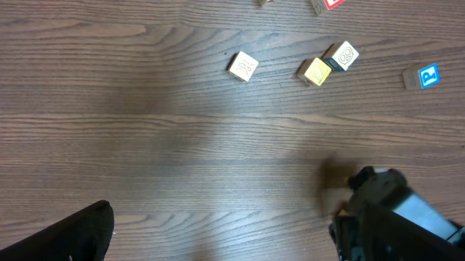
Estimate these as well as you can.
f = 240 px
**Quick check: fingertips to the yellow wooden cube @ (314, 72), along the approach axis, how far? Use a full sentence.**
The gripper's remaining advance to be level with the yellow wooden cube @ (314, 72) is 259 mm.

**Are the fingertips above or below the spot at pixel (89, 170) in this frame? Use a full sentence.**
The fingertips appear below the spot at pixel (89, 170) in the frame.

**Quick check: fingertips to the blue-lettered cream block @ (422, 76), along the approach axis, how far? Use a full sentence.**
The gripper's remaining advance to be level with the blue-lettered cream block @ (422, 76) is 278 mm.

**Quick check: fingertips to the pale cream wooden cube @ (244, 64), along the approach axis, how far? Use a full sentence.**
The gripper's remaining advance to be level with the pale cream wooden cube @ (244, 64) is 250 mm.

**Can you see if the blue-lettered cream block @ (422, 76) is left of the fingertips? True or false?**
False.

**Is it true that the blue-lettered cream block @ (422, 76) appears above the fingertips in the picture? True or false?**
True.

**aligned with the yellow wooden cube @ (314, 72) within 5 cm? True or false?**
False.

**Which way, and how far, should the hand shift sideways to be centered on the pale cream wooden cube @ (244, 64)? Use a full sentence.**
I need to move sideways to line up with the pale cream wooden cube @ (244, 64), and the move is 15 mm to the right.

